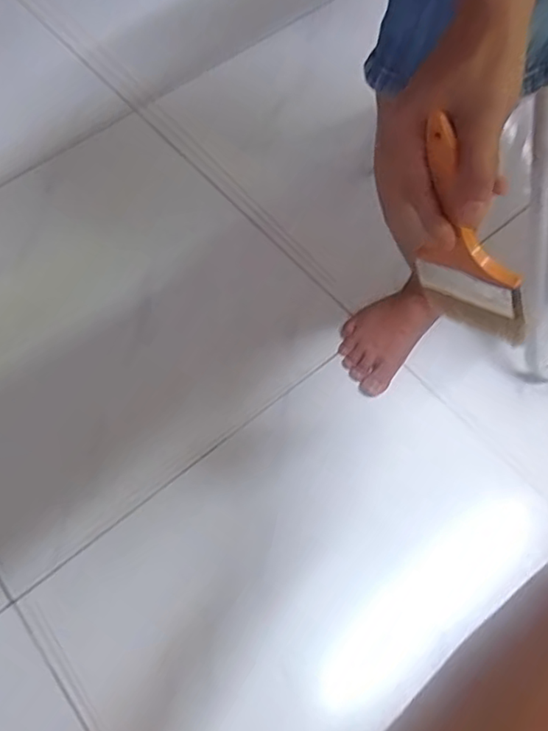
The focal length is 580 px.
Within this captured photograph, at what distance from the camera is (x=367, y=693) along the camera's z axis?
670mm

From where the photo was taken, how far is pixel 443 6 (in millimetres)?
398

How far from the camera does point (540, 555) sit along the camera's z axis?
2.516 feet

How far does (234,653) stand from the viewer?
67.3 centimetres

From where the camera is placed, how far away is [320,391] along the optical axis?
32.20 inches

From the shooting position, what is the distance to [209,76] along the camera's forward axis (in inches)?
41.53

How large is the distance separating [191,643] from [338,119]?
0.906 meters

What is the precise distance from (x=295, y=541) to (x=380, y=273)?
15.88 inches

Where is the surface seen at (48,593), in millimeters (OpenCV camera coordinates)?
(-269, 273, 663)

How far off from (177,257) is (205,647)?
0.544m

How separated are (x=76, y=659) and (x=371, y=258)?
66.2 centimetres

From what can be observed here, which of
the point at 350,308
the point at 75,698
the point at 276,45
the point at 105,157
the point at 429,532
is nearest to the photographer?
the point at 75,698

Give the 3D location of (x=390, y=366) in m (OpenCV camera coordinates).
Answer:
(0.157, 0.001, 0.814)

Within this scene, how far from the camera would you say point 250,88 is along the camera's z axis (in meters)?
1.041

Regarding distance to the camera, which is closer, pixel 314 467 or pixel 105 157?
pixel 314 467

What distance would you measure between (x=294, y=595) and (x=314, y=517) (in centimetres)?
10.0

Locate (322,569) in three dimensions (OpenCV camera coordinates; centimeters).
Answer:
(5.8, 25.6, 73.4)

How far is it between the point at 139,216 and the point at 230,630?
624mm

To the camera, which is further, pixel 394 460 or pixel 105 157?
pixel 105 157

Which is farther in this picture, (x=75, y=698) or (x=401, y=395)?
(x=401, y=395)

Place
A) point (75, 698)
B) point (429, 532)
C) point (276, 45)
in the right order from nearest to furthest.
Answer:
1. point (75, 698)
2. point (429, 532)
3. point (276, 45)

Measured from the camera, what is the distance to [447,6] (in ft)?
1.300

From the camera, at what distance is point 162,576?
0.692m
